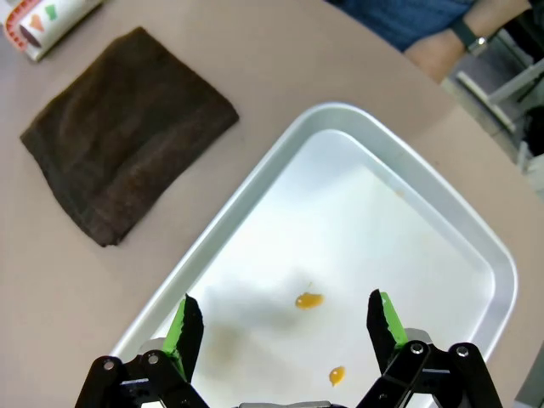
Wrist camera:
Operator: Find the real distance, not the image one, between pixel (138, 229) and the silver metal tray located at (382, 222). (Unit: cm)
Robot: 21
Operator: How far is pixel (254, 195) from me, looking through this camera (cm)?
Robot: 24
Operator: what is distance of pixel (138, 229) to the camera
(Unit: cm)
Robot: 24
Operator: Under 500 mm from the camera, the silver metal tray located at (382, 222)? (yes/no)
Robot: yes
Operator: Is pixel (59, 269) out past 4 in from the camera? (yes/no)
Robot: yes
